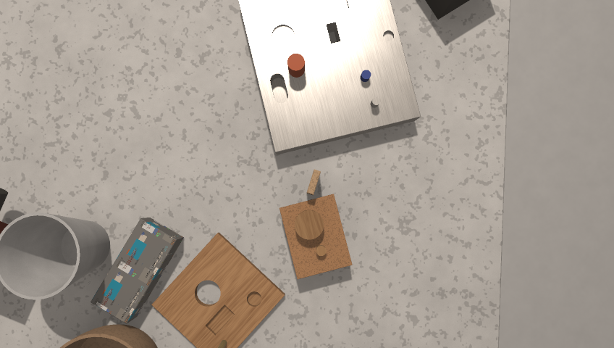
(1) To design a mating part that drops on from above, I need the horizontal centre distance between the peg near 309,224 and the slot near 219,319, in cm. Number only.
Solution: 16
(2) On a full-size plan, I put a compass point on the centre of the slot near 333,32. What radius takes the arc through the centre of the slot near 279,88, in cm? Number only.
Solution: 10
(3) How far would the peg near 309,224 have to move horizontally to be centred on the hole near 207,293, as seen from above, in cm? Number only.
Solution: 15
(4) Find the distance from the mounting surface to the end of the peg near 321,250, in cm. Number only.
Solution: 1
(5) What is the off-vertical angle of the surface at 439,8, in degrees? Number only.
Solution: 0
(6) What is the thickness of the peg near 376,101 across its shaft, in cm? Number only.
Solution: 1
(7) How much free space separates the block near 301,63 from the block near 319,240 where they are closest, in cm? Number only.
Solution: 7
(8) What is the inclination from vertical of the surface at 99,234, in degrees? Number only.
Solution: 8
